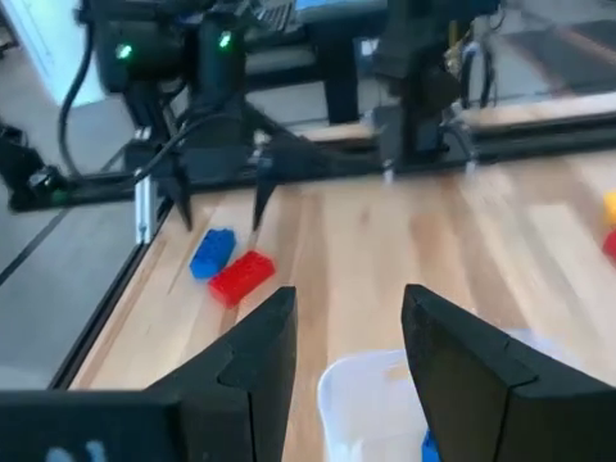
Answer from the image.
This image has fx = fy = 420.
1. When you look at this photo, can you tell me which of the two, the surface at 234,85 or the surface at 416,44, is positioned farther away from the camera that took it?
The surface at 416,44
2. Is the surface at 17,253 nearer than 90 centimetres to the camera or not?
No
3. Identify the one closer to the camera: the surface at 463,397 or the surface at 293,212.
The surface at 463,397
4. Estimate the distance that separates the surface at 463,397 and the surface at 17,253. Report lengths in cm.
251.5 centimetres
